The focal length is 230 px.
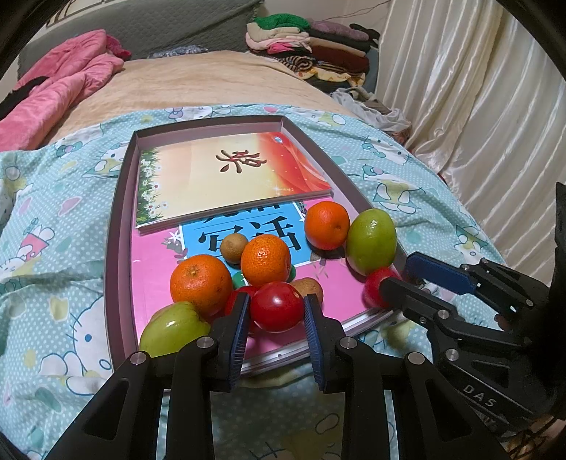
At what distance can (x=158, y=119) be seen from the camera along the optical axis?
1.001 feet

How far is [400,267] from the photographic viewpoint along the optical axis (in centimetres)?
17.3

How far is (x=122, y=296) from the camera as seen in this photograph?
12.5 cm

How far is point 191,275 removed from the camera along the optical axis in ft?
0.40

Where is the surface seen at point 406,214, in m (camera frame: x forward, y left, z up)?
(0.244, -0.150, 0.021)

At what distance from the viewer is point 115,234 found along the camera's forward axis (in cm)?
14.2

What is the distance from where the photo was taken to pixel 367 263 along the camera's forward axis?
163 mm

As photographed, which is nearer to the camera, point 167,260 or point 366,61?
point 167,260

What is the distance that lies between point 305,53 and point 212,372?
1.67m

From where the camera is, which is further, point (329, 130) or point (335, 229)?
point (329, 130)

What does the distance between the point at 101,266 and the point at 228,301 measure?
11.2cm

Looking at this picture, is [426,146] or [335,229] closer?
[335,229]

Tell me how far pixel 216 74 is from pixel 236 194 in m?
0.66

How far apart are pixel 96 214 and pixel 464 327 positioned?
294mm

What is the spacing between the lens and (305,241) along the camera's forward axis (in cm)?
19.8

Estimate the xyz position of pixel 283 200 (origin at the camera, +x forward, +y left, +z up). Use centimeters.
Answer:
(22.3, 0.0, 3.0)

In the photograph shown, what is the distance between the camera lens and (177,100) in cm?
39.6

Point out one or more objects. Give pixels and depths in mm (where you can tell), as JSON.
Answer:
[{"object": "red tomato", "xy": [277, 311], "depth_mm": 104}, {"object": "green fruit", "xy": [172, 333], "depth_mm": 92}, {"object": "shallow box tray", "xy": [115, 218], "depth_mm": 149}, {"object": "curtain", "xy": [466, 83]}]
